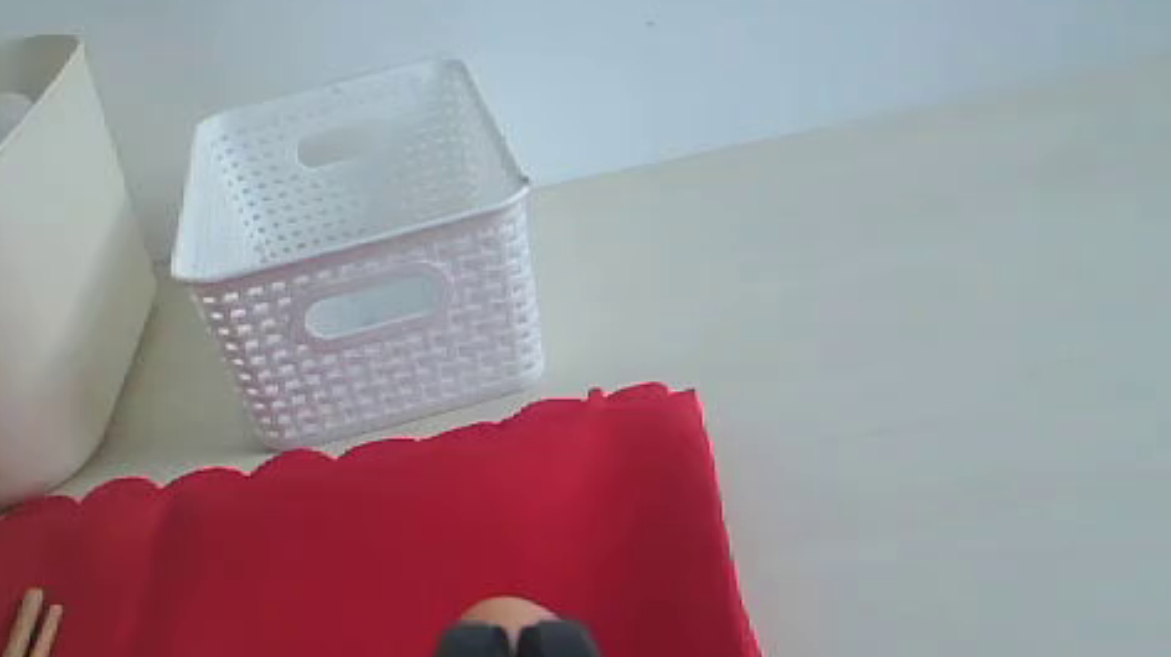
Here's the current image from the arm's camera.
- Determine the physical width of the white lattice basket at (356,266). Give it in mm. Roughly is fine.
- About 130mm.
- The white lattice basket at (356,266) — depth? Give it in mm. Roughly is fine.
- Looks like 469mm.
